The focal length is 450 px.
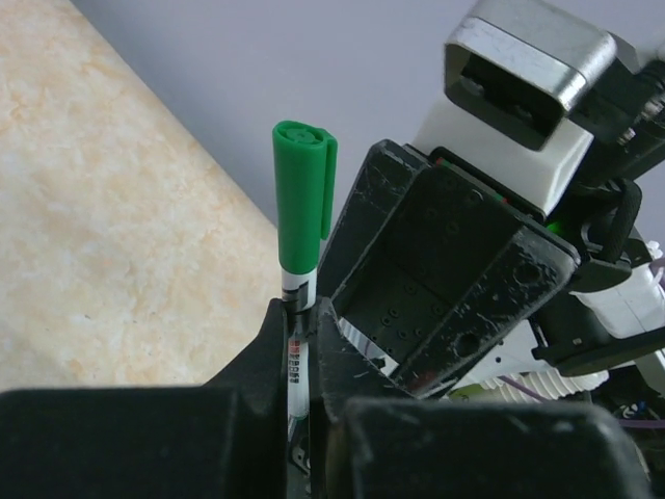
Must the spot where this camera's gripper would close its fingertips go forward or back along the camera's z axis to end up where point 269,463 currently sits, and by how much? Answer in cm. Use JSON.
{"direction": "back", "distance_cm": 9.4}

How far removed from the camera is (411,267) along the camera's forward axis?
0.183m

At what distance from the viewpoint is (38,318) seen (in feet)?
1.413

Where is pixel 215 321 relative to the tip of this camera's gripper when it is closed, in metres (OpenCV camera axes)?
(-0.153, 0.081, 0.464)

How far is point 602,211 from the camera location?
9.82 inches

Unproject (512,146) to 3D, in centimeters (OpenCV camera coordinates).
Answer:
(6.7, -3.8, 17.1)

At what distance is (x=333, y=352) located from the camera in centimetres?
9.7

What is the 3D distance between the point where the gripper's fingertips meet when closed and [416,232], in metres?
0.059

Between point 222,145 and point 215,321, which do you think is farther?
point 222,145

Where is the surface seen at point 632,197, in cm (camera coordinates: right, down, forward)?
(15.5, -2.7, 24.2)

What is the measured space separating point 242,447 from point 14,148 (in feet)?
1.935

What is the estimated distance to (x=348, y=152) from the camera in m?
0.783

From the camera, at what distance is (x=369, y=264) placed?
7.47 inches

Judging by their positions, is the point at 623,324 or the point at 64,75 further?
the point at 64,75

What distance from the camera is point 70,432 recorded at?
0.099 feet

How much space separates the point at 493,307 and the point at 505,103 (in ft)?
0.230

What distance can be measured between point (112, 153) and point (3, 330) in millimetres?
287

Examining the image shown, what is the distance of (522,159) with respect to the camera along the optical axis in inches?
6.78

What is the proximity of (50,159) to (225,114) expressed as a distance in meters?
0.335

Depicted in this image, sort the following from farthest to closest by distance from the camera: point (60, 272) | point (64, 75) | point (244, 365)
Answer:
point (64, 75) > point (60, 272) > point (244, 365)

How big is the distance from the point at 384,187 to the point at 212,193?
1.963 ft

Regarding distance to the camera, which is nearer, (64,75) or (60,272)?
(60,272)

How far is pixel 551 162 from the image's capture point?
16.8 cm

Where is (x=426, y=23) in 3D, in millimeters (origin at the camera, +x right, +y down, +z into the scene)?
(134, -324, 650)

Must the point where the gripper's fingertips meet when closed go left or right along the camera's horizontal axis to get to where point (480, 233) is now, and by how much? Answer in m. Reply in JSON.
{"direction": "right", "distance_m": 0.064}

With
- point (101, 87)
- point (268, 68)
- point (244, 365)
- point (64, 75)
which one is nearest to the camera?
point (244, 365)

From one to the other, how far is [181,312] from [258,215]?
0.271m
